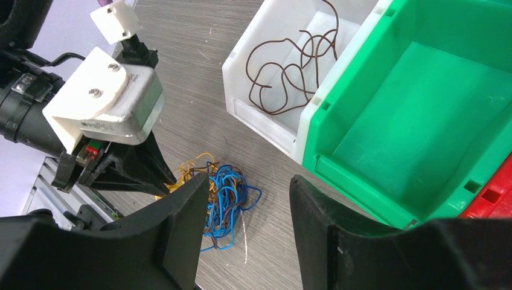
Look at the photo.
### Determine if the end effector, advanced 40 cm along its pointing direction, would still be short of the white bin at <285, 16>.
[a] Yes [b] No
[b] No

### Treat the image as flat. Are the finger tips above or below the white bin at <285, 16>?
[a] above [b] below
[b] below

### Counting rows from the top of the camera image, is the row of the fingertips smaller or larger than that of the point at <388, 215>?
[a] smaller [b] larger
[a] smaller

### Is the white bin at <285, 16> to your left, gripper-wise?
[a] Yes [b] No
[b] No

